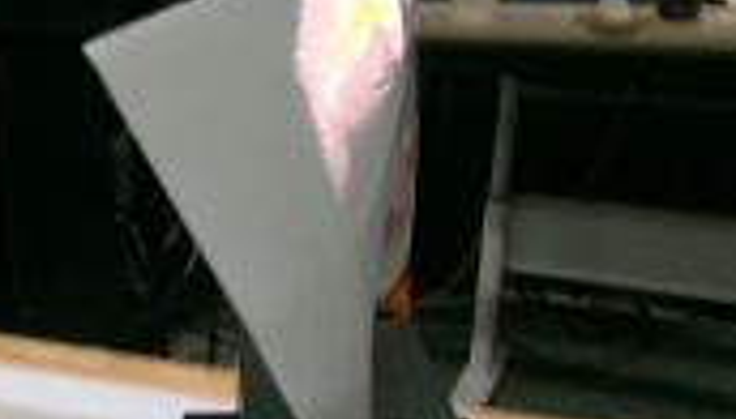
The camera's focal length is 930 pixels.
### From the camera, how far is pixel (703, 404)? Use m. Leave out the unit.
1.80

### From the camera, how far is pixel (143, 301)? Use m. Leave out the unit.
1.93

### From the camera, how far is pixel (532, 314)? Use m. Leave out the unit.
2.13

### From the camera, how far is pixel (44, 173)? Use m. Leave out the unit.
1.67

